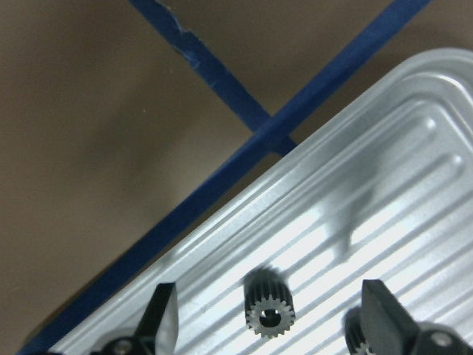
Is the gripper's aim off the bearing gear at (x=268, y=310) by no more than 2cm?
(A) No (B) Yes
B
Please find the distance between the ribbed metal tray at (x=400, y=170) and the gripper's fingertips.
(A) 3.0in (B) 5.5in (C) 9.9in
A
